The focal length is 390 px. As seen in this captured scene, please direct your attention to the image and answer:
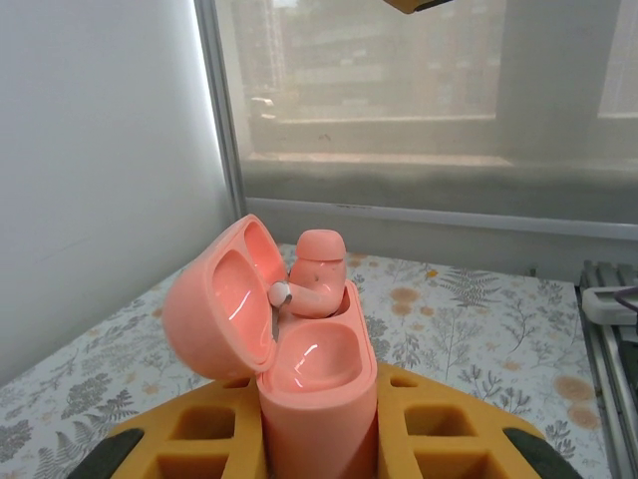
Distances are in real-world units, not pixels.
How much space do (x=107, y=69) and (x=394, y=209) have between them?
599 millimetres

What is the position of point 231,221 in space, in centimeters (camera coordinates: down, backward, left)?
(-4.7, -97.7, 20.6)

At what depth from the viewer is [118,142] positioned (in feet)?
2.265

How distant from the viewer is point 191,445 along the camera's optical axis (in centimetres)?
5.9

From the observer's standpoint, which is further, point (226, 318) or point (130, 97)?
point (130, 97)

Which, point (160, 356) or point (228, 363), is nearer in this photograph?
point (228, 363)

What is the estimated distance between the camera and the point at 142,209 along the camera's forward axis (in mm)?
753

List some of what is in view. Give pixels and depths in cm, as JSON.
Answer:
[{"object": "open charging case", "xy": [314, 400], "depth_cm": 6.2}]

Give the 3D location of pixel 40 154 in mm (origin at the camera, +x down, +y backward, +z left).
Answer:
(-127, -578, 408)

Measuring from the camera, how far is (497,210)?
0.765 meters

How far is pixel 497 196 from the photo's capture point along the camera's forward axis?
2.478 ft

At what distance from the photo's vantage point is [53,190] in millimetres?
600

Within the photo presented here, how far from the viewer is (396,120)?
77.8 centimetres

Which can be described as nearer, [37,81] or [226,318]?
[226,318]

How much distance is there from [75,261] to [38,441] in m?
0.291

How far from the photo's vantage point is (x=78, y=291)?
655 mm

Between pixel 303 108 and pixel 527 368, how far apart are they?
25.25 inches

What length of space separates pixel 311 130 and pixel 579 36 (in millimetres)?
498
